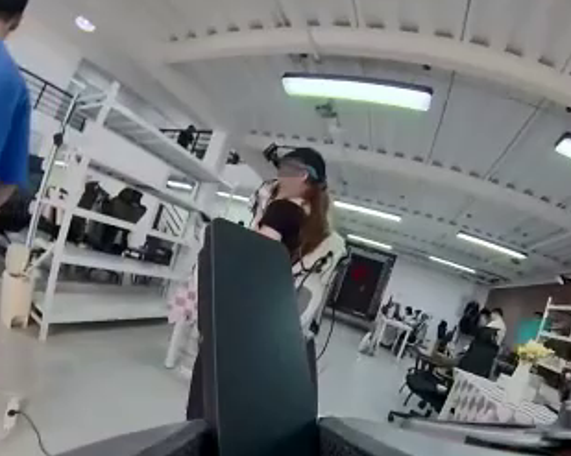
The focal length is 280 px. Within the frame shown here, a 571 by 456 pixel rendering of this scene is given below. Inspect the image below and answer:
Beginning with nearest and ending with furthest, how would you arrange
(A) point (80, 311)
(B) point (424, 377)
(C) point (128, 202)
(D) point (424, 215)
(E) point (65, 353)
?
(E) point (65, 353) < (A) point (80, 311) < (B) point (424, 377) < (C) point (128, 202) < (D) point (424, 215)

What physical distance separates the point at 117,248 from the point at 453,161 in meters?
4.081

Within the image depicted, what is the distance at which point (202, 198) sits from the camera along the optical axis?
3682mm

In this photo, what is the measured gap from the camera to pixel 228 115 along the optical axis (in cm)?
391.5

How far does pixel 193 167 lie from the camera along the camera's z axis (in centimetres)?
307.3

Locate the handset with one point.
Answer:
(261,442)

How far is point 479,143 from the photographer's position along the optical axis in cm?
263.6

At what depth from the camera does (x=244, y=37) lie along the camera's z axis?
2.239 meters

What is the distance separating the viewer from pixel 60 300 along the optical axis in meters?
1.909

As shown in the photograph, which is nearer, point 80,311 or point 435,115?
point 80,311

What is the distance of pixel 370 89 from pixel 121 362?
2790 millimetres

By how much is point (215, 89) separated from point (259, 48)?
1.369 meters

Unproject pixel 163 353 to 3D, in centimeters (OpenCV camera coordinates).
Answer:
(-109.4, 110.1, 217.3)

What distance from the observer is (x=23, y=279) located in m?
1.567

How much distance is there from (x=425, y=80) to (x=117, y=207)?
3131 mm

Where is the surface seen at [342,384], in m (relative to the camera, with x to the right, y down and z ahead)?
(0.700, 1.788, 2.870)

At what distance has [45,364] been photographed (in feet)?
4.174

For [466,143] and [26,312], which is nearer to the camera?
[26,312]
